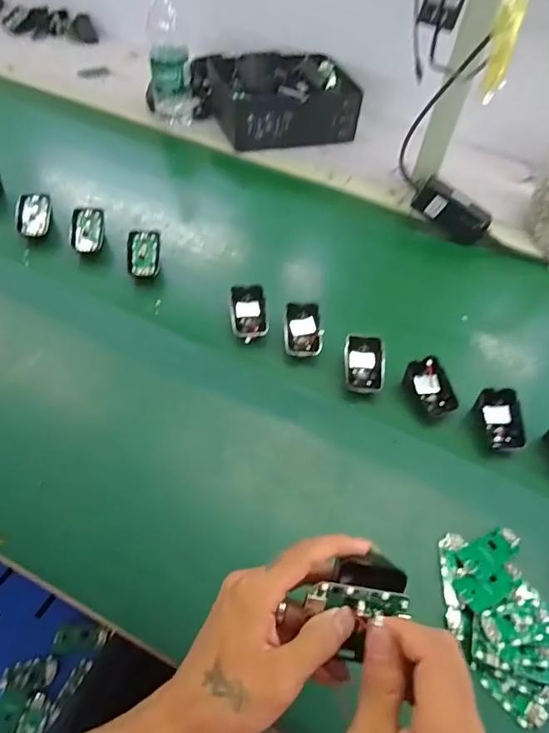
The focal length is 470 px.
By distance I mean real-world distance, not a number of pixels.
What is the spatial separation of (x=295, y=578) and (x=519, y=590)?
0.273 meters

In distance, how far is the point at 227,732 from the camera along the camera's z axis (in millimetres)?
249

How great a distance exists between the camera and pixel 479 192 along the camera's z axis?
0.886 metres

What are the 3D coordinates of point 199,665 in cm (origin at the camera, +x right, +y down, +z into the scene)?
(-4.2, 16.8, 26.4)

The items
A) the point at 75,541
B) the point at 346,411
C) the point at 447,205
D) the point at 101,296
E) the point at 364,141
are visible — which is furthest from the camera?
the point at 364,141

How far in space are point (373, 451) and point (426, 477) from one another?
6.2cm

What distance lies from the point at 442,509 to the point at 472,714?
26.2 cm

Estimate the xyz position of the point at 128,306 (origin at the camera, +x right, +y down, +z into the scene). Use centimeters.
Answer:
(-19.0, -7.9, 61.3)

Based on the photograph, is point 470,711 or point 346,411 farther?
point 346,411

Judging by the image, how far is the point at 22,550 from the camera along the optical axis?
1.447 feet

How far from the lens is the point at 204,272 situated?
26.34 inches

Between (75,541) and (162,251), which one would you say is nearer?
(75,541)

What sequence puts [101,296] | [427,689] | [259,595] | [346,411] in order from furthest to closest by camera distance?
[101,296] → [346,411] → [259,595] → [427,689]

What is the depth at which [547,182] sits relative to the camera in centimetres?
70.8

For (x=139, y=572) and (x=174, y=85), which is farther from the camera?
(x=174, y=85)

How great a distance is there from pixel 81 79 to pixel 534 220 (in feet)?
3.050

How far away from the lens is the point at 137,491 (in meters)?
0.488

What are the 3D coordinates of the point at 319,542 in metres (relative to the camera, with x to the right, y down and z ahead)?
(0.027, 0.108, 0.288)

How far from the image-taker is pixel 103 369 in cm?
53.6

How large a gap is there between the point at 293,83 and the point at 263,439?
68.5 centimetres

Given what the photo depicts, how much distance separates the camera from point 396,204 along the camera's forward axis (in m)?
0.782

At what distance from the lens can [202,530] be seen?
1.573 feet

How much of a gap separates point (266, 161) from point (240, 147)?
54 millimetres
